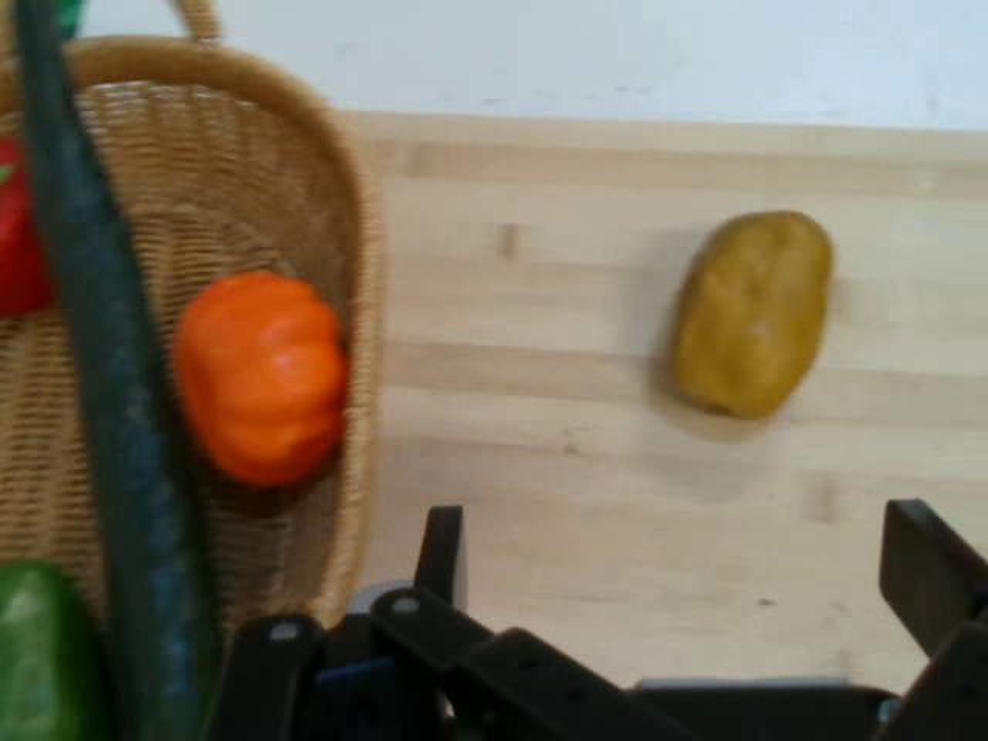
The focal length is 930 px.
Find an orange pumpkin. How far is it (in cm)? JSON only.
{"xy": [260, 375], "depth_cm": 34.0}
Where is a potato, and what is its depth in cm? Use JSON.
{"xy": [752, 314], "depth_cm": 36.5}
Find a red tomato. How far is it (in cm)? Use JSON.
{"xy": [19, 232], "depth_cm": 39.8}
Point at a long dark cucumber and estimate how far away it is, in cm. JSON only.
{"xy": [116, 419], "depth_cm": 36.0}
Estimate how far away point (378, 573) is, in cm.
38.5
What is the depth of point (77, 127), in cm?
39.2
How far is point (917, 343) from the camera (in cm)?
41.2
